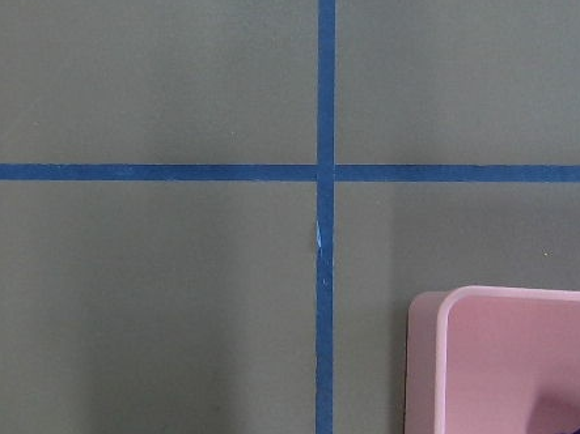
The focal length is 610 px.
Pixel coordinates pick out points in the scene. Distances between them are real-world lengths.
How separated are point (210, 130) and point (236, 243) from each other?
0.233 feet

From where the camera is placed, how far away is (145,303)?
1.178 feet

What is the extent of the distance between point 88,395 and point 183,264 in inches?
3.79

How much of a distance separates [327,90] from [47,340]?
0.226 metres

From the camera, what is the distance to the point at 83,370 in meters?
0.357

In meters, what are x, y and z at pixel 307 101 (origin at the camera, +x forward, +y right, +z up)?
(0.365, 0.010, 0.070)

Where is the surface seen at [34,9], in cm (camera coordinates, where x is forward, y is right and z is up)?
(36.5, -15.9, 13.0)

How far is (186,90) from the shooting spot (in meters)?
0.365

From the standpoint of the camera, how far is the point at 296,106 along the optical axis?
0.365m

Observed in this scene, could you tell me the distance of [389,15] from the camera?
1.208ft

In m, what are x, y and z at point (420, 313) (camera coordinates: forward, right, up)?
(0.308, 0.065, -0.048)

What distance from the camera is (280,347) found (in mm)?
359

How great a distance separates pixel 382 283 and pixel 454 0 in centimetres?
17.5

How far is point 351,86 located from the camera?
0.366 metres

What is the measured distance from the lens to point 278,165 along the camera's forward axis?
0.364m

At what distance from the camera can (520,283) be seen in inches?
14.26

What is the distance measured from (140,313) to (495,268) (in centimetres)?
21.1
